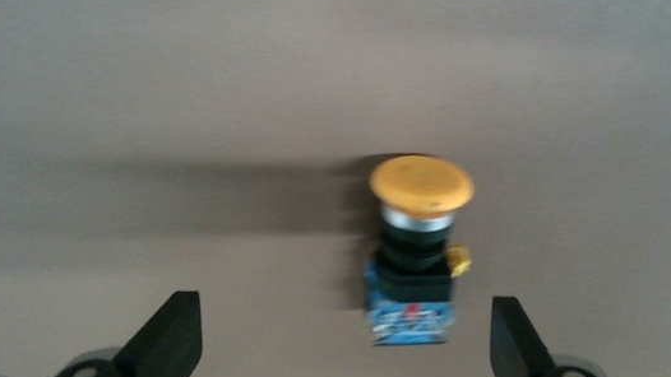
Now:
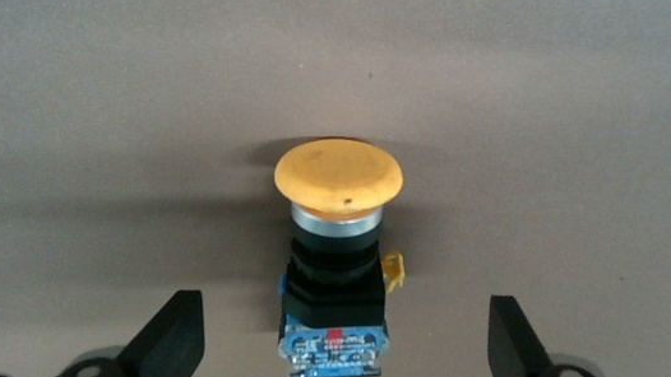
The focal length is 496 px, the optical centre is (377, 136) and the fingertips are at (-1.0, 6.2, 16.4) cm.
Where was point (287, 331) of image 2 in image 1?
[374, 305]
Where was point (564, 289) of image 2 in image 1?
[590, 279]
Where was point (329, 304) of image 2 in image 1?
[409, 284]
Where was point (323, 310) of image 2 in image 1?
[404, 288]
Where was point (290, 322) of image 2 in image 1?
[377, 298]
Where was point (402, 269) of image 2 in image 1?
[466, 257]
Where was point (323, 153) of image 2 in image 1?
[409, 167]
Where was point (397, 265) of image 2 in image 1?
[460, 255]
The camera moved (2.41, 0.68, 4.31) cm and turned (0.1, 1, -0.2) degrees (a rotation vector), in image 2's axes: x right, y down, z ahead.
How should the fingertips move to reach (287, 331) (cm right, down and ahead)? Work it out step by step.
In image 1: (374, 305)
Lens distortion: small
Corrected for the turn = (374, 305) rotated by (-0.1, -1, 0.2) degrees = (365, 306)
Parallax in x = 365 - 287 = 78 px
Pixels from centre = 365 - 377 = -12 px
Depth = (focal length * move right - pixels from centre * move ahead) / parallax = (496 * 2.41 - (-12) * 4.31) / 78 = (1195.36 - (-51.72)) / 78 = 1247.08 / 78 = 16.0 cm
Right of the camera = (x - centre x) * depth / focal length = (287 - 377) * 16.0 / 496 = -2.9 cm
Down from the camera = (y - centre y) * depth / focal length = (331 - 136) * 16.0 / 496 = 6.3 cm
From the fingertips = (right, down, depth) - fingertips = (-2.9, 6.3, 16.0) - (-1.0, 6.2, 16.4) = (-1.9, 0.1, -0.4) cm
Between the fingers? yes
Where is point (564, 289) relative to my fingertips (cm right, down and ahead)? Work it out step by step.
In image 1: (590, 279)
Lens distortion: small, but there's too little parallax to triangulate reliably
Estimated depth: about 20.1 cm
Right of the camera = (x - centre x) * depth / focal length = (564 - 377) * 20.1 / 496 = 7.6 cm
Down from the camera = (y - centre y) * depth / focal length = (289 - 136) * 20.1 / 496 = 6.2 cm
From the fingertips = (right, down, depth) - fingertips = (7.6, 6.2, 20.1) - (-1.0, 6.2, 16.4) = (8.6, 0.0, 3.7) cm
Between the fingers? no
